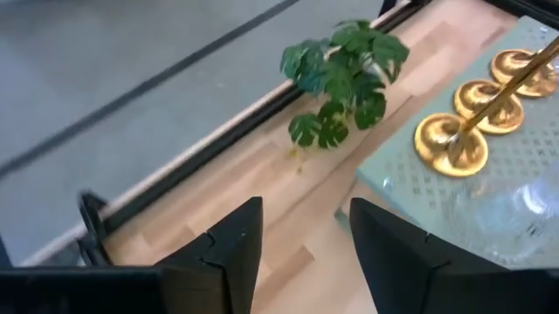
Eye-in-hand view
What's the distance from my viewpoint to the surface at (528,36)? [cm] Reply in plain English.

The surface at (528,36) sits 35.1cm from the camera.

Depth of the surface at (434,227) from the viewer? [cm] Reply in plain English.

The depth of the surface at (434,227) is 22.8cm.

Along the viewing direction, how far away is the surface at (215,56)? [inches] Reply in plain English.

The range from the camera to the surface at (215,56) is 63.7in.

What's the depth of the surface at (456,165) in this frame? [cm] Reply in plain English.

The z-distance from the camera to the surface at (456,165) is 25.5cm.

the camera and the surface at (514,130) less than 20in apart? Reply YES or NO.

YES

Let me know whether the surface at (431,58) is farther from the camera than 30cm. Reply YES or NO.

YES

